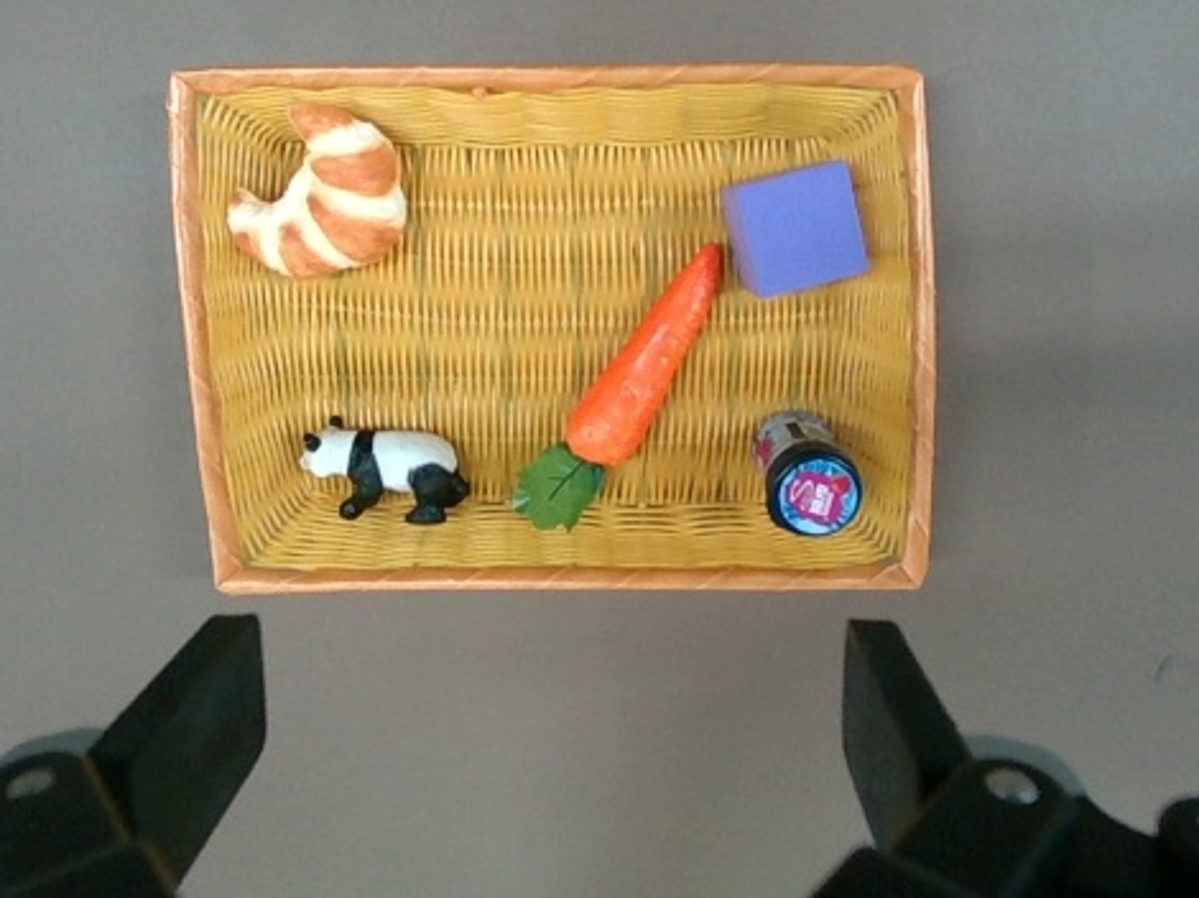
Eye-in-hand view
> Would nudging the camera rightward bring the purple-blue block at [792, 223] closer to the middle of the view?
yes
> If the picture were gradually cropped from its right side, which of the purple-blue block at [792, 223] or the croissant would survive longer?
the croissant
> Would a negative result for the width of the basket at [565, 184] minus the width of the purple-blue block at [792, 223] indicate a calculation mistake?
yes
